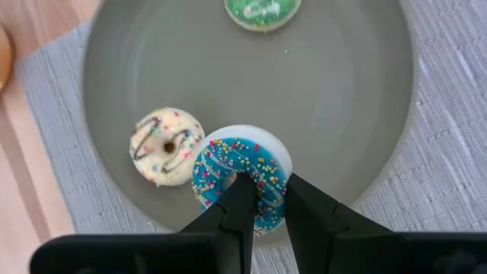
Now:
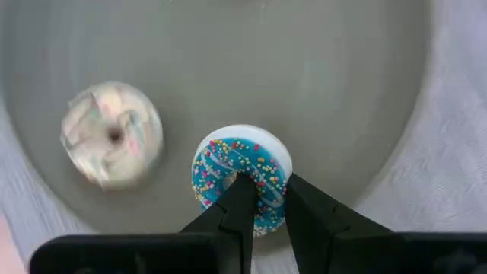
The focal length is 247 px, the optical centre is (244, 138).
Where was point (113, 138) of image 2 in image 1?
[168, 150]
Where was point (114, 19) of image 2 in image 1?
[170, 60]
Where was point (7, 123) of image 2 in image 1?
[78, 139]
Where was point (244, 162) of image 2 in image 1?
moved
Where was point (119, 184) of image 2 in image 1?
[173, 187]
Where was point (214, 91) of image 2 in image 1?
[248, 115]
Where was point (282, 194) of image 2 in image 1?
on the gripper
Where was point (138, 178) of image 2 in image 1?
[187, 182]
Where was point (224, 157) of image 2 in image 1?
moved
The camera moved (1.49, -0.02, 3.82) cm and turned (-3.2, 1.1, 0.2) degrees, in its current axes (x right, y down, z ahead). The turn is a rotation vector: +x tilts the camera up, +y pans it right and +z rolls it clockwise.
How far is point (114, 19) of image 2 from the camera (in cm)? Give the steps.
Match in image 1: (170, 60)
Lens distortion: small
Corrected for the turn = (170, 60) rotated by (3.2, -1.1, -0.2) degrees = (163, 44)
Parallax in x = 163 − 114 = 49 px
Pixels from centre = 163 − 244 = -81 px
Depth = (focal length × move right − pixels from centre × move ahead) ÷ parallax = (247 × 1.49 − (-81) × 3.82) ÷ 49 = (368.03 − (-309.42)) ÷ 49 = 677.45 ÷ 49 = 13.8 cm
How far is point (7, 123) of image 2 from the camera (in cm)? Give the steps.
Match in image 1: (78, 139)
Lens distortion: small
Corrected for the turn = (78, 139) rotated by (3.2, -1.1, -0.2) degrees = (71, 126)
Parallax in x = 71 − 7 = 64 px
Pixels from centre = 71 − 244 = -173 px
Depth = (focal length × move right − pixels from centre × move ahead) ÷ parallax = (247 × 1.49 − (-173) × 3.82) ÷ 64 = (368.03 − (-660.86)) ÷ 64 = 1028.89 ÷ 64 = 16.1 cm
